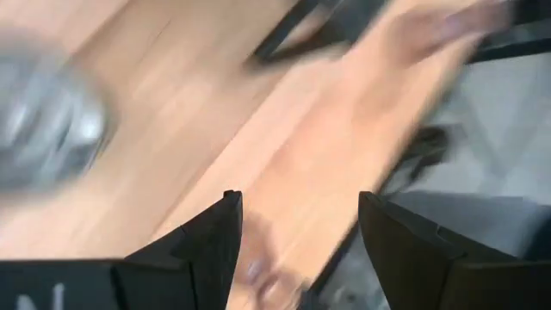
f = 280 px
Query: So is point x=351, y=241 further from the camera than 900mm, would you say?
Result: no
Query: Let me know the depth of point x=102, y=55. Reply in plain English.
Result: The camera is separated from point x=102, y=55 by 215mm.
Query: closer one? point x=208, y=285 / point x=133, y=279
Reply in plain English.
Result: Comparing how far point x=208, y=285 and point x=133, y=279 are from the camera, the nearer is point x=133, y=279.
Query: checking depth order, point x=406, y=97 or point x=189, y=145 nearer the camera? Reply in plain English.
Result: Between point x=189, y=145 and point x=406, y=97, the nearer to the camera turns out to be point x=189, y=145.
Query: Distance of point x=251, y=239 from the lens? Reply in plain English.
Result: Along the camera's viewing axis, point x=251, y=239 is 299mm out.
